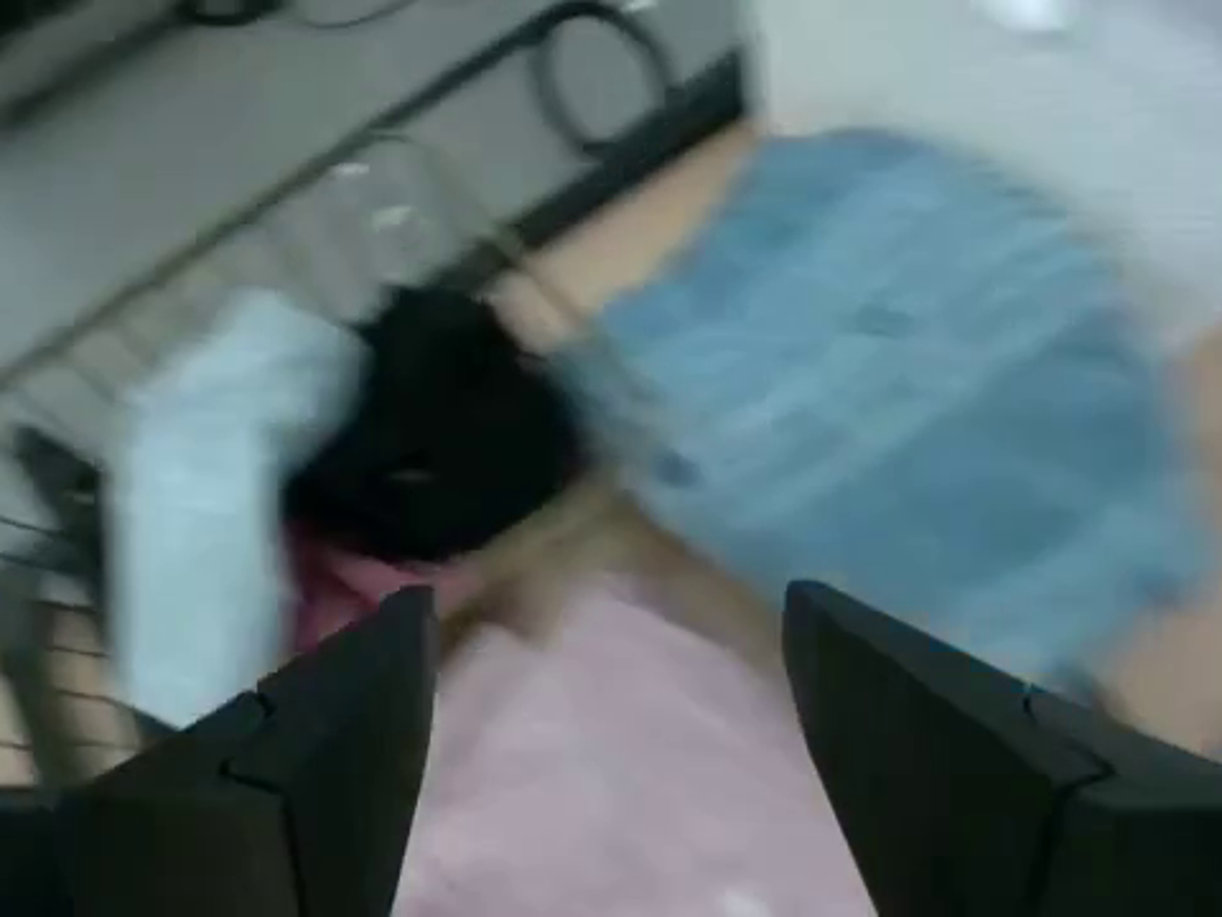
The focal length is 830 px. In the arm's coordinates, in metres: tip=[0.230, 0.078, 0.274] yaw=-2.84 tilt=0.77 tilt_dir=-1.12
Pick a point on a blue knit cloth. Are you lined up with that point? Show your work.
Blue knit cloth: pixel (887, 355)
Where the gripper would land if lowered vertically: (643, 746)
Error right in the image ≈ 0.099 m
Error up in the image ≈ 0.133 m
Image right, in the arm's axes = (cos(yaw), sin(yaw)) = (cos(-2.84), sin(-2.84)) = (-0.955, -0.297)
Image up, in the arm's axes = (-sin(yaw), cos(yaw)) = (0.297, -0.955)
Move = error right × image right + error up × image up = 0.099 × (-0.955, -0.297) + 0.133 × (0.297, -0.955) = (-0.055, -0.156) m
Goal = tip + move = (0.230, 0.078) + (-0.055, -0.156) = (0.175, -0.078) m
Distance to move = √((-0.055)² + (-0.156)²) = 0.165 m
Lined up (within 0.02 m)? 0.165 ≥ 0.02, so no
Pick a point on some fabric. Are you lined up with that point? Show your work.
Fabric: pixel (243, 406)
Where the gripper would land if lowered vertically: (643, 746)
Error right in the image ≈ -0.164 m
Error up in the image ≈ 0.140 m
Image right, in the arm's axes = (cos(yaw), sin(yaw)) = (cos(-2.84), sin(-2.84)) = (-0.955, -0.297)
Image up, in the arm's axes = (-sin(yaw), cos(yaw)) = (0.297, -0.955)
Move = error right × image right + error up × image up = -0.164 × (-0.955, -0.297) + 0.140 × (0.297, -0.955) = (0.198, -0.085) m
Goal = tip + move = (0.230, 0.078) + (0.198, -0.085) = (0.428, -0.007) m
Distance to move = √(0.198² + (-0.085)²) = 0.215 m
Lined up (within 0.02 m)? 0.215 ≥ 0.02, so no
